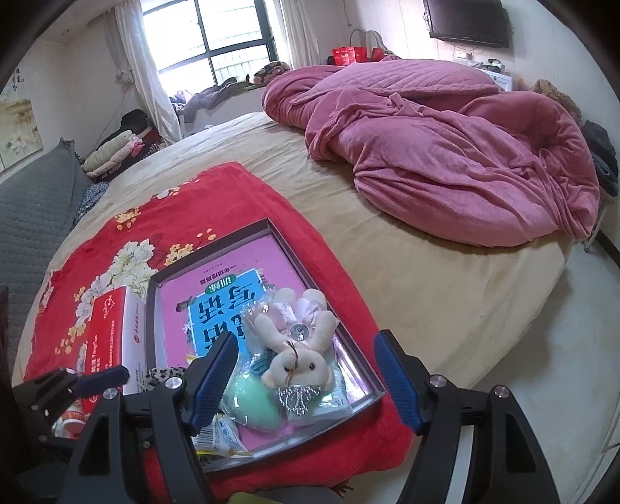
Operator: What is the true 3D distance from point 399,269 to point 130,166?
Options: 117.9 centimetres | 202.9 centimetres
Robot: 202.9 centimetres
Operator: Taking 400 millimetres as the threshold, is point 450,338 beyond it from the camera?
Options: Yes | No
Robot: No
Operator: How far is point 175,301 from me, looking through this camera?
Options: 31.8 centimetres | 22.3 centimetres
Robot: 31.8 centimetres
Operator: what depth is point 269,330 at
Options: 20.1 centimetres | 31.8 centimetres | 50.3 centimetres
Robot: 20.1 centimetres
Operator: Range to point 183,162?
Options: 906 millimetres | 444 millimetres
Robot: 906 millimetres
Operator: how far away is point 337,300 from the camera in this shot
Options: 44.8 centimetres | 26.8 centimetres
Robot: 26.8 centimetres
